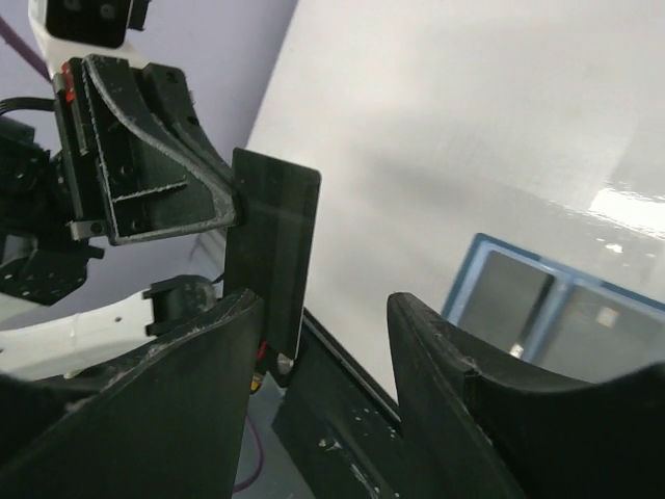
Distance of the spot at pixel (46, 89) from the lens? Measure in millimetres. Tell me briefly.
562mm, roughly.
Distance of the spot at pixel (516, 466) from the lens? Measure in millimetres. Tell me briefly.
55mm, roughly.
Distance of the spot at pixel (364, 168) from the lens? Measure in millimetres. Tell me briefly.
459mm, roughly.
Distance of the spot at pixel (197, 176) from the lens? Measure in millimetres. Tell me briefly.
193mm, roughly.
